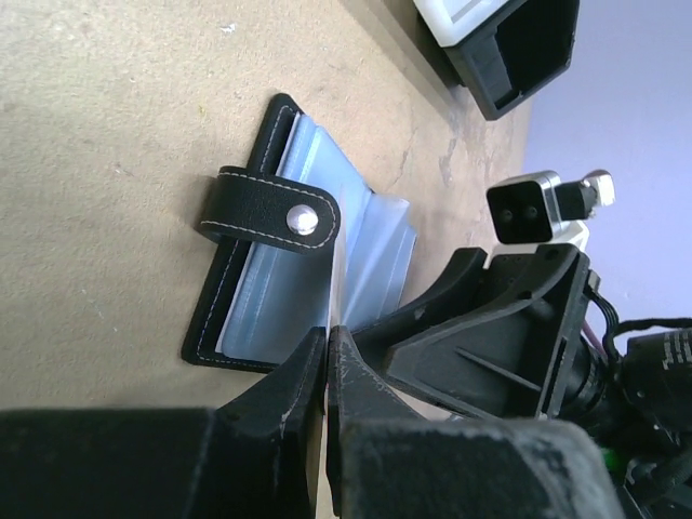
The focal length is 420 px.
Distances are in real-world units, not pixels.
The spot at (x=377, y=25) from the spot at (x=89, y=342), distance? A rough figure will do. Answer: about 20 cm
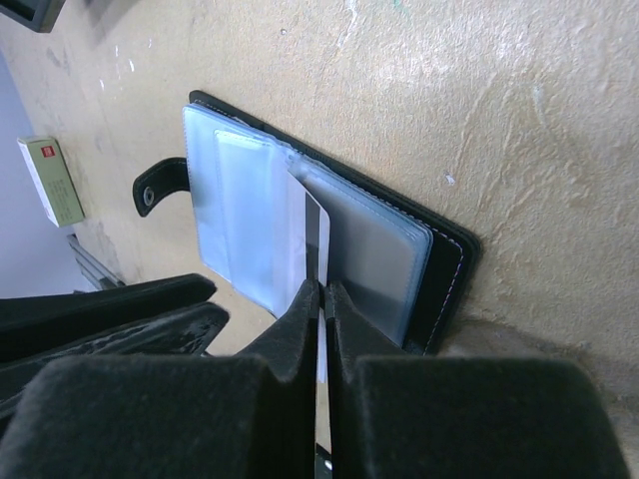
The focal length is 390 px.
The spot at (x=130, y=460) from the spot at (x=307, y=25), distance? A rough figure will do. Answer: about 13 cm
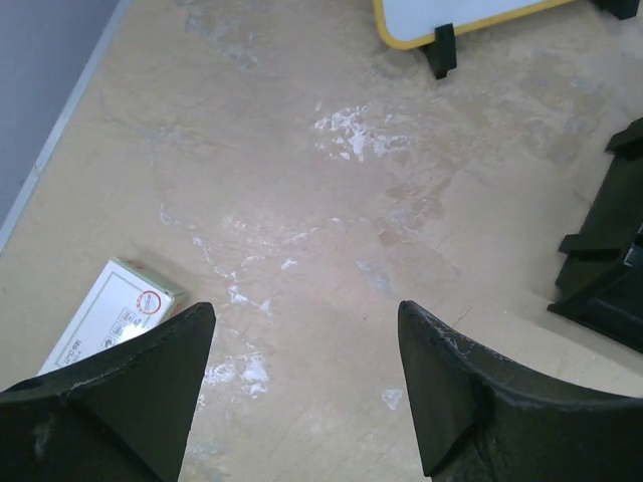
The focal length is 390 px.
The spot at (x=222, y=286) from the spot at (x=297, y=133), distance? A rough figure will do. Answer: about 14 cm
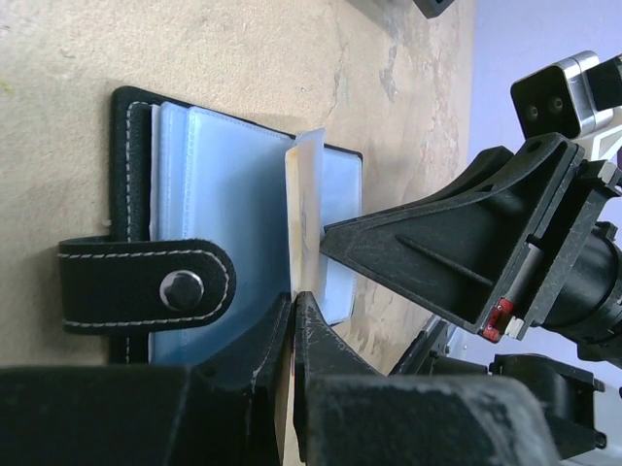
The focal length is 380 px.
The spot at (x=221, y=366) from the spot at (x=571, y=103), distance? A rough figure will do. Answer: about 21 cm
